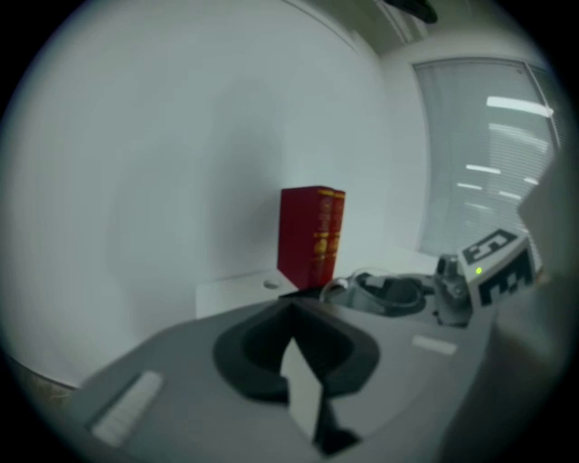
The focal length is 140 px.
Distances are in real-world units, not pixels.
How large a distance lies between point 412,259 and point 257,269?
792mm

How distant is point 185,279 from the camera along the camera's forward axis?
30.6 cm

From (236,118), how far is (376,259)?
77.4 cm

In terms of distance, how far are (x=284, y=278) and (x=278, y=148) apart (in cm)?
39.3

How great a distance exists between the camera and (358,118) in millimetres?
537

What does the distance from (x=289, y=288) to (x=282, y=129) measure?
466 millimetres

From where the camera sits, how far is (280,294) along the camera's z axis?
32.5cm

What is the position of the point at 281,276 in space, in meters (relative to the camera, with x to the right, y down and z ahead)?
(-0.027, 0.140, 0.413)

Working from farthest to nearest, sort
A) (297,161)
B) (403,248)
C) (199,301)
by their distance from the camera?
(403,248), (297,161), (199,301)

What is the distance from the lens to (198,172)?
0.903 ft

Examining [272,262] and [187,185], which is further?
[272,262]

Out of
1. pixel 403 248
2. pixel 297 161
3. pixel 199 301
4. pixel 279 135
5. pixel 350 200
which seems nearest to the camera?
pixel 199 301

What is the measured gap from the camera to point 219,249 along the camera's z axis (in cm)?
34.5

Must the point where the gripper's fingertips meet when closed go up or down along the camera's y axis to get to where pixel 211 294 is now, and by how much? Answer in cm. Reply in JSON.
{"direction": "down", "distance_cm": 10.1}

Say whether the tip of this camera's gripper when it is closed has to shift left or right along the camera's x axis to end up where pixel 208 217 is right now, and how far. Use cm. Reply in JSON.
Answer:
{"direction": "left", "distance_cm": 21.4}

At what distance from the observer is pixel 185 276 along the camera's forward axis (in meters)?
0.306

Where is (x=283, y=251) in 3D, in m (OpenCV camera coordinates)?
(-0.021, 0.062, 0.409)

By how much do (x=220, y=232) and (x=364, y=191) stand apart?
0.704 metres

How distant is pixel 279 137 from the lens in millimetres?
362

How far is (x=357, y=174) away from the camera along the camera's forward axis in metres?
0.608

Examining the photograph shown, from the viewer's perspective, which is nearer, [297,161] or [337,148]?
[297,161]

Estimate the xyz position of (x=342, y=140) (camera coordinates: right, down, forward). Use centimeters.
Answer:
(22.4, -39.3, 50.5)

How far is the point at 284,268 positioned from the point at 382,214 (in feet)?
2.739

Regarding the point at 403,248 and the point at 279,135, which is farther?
the point at 403,248

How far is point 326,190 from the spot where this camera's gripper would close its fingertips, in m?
0.234

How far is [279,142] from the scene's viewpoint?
36.7cm

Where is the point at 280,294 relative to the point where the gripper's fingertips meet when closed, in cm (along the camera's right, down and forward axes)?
(-3.2, 10.6, 21.5)
